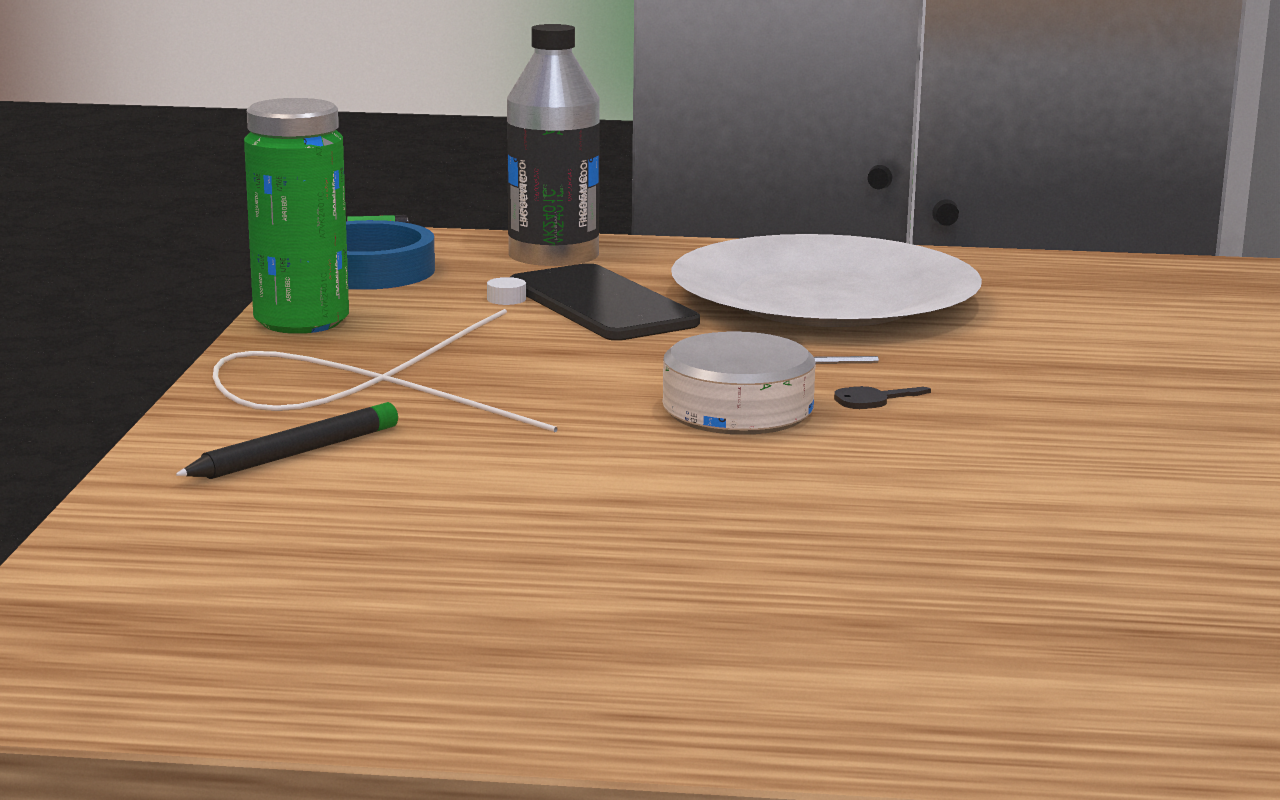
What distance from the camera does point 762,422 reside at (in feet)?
3.727

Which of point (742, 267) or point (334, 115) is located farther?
point (742, 267)

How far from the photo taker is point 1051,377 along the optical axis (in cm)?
124.0

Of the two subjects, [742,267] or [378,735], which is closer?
[378,735]

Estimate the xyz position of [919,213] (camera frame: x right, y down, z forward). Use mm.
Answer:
(293, -195, 2182)

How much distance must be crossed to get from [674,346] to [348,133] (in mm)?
4613

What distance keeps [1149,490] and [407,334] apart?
0.478 metres

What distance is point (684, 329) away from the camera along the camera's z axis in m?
1.321

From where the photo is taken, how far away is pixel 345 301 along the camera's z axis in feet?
4.315

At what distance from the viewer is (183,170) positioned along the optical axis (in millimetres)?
5225

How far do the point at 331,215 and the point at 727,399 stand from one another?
30.5 centimetres

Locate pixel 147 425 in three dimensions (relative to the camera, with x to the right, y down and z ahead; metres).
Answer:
(-0.270, 0.014, 1.144)

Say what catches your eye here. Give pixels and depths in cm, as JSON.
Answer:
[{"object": "phone", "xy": [606, 302], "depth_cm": 134.8}]

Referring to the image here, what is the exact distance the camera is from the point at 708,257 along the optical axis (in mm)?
1428

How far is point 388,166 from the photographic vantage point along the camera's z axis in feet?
17.368

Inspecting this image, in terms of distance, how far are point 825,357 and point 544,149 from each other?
0.288 m

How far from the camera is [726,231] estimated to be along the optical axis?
7.940 feet

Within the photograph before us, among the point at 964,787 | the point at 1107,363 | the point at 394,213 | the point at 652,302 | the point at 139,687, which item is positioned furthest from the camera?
the point at 394,213
